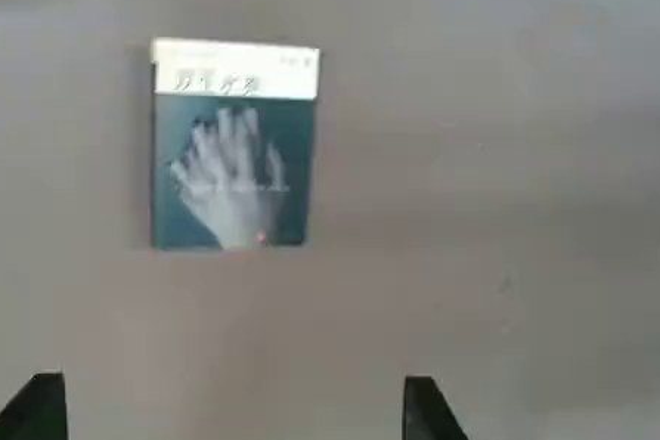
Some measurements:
From the end effector fingertips to the book at (234, 146) it is 44 centimetres.
